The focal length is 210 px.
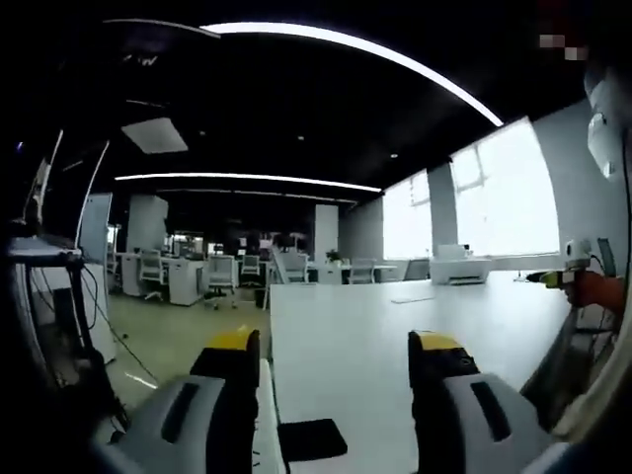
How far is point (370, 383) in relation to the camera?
0.216 meters

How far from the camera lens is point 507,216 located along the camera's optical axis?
6.655 ft

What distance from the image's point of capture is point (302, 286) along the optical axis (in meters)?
1.148

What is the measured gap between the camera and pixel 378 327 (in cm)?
46.0

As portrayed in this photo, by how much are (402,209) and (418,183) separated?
0.750 meters

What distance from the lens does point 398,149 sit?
3.274 meters

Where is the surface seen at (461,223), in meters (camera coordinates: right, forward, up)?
(2.103, 2.850, 0.200)

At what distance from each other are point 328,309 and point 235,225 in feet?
18.772

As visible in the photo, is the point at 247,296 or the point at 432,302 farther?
the point at 247,296

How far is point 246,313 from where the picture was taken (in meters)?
2.971

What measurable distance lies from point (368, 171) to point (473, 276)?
3.581 meters

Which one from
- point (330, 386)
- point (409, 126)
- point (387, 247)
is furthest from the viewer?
point (387, 247)

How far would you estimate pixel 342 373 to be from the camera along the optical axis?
246mm

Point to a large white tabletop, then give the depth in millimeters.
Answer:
(375, 336), 398 millimeters

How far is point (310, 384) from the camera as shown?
21.4cm

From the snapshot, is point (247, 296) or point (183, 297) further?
point (247, 296)

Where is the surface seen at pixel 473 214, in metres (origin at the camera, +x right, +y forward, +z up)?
(2.188, 2.618, 0.327)

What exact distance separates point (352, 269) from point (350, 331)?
3.071 m
